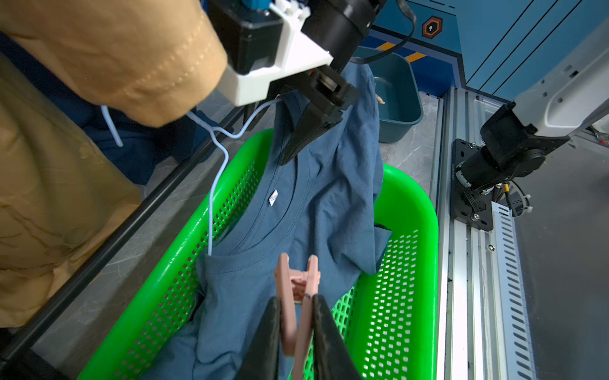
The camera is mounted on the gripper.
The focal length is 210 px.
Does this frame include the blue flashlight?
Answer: No.
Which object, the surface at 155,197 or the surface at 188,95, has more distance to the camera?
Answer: surface at 155,197
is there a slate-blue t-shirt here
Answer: Yes.
